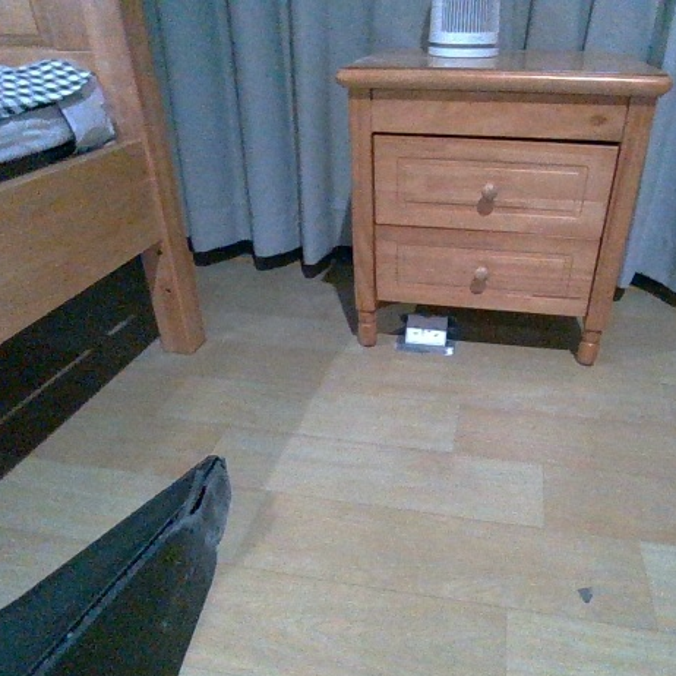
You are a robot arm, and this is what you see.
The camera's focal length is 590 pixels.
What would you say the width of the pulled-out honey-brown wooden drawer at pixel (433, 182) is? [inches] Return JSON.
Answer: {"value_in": 5}
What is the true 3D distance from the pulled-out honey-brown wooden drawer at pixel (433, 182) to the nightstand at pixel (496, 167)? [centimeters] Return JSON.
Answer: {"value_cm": 10}
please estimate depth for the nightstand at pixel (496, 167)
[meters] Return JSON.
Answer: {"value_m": 0.91}
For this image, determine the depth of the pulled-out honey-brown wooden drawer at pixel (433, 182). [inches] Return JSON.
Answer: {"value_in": 37}
